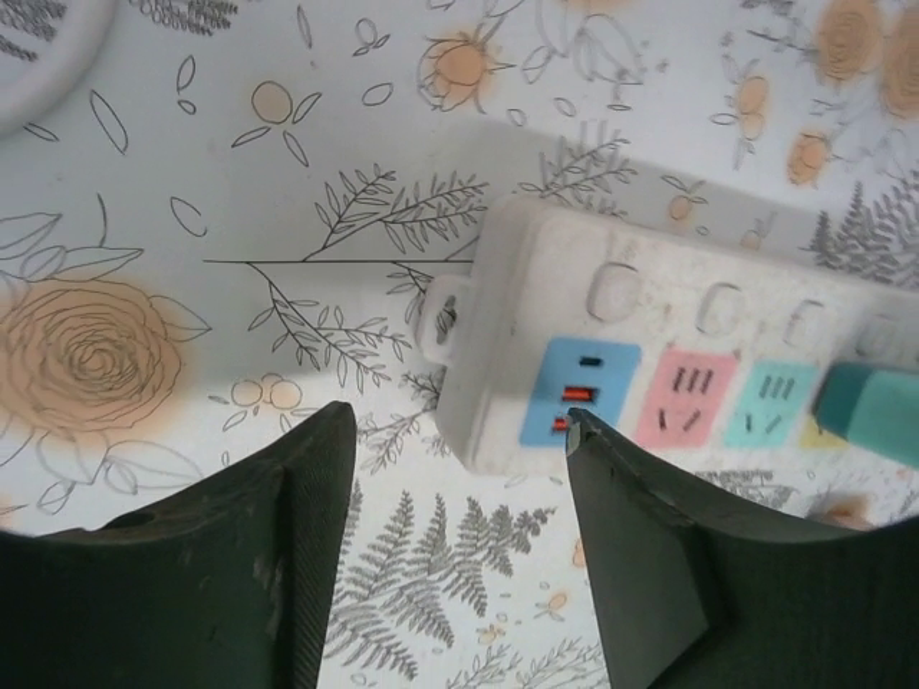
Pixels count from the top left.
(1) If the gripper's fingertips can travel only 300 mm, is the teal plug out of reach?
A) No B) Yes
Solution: A)
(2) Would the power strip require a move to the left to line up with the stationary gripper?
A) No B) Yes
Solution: B)
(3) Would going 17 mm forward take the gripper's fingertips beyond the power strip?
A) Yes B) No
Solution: B)
